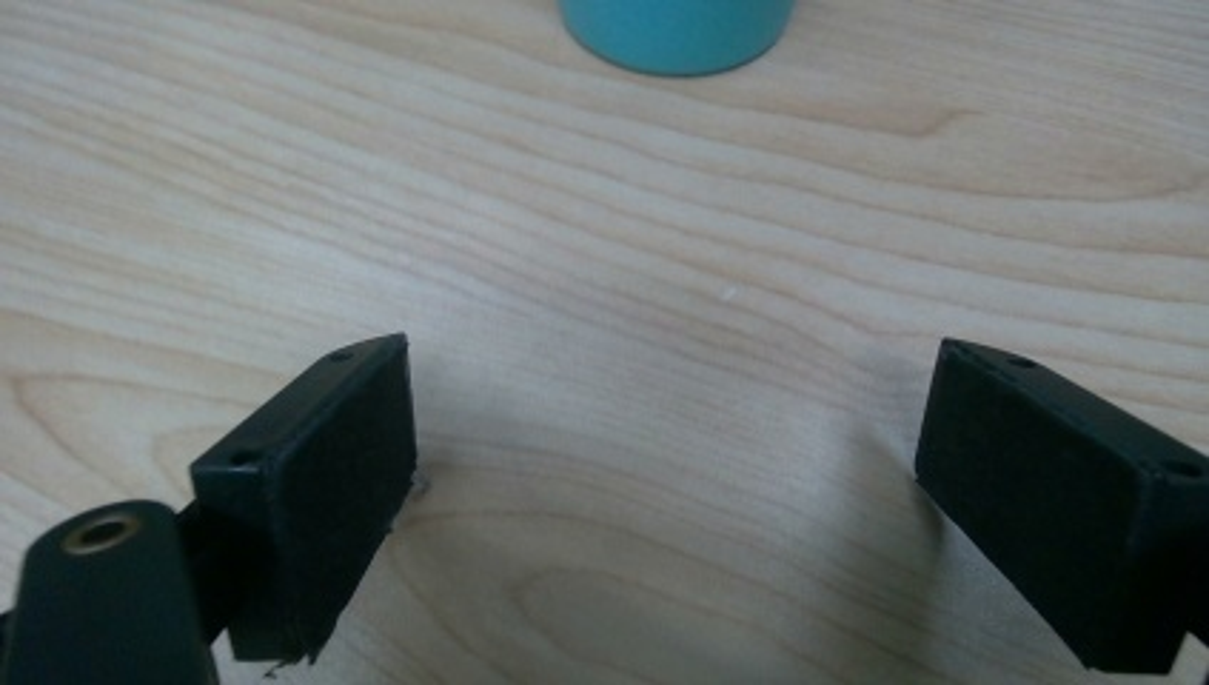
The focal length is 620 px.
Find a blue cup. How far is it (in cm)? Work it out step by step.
Position in the image: (660, 35)
Edges: (577, 38), (777, 38)
Size in pixels = 777 − 577 = 200 px
True size ≈ 4.7 cm
Distance from the camera = focal length × true size ÷ size in pixels = 620 × 4.7 ÷ 200 = 14.6 cm
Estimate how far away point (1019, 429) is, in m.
0.070
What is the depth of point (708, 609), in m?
0.090
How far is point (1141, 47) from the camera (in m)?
0.150
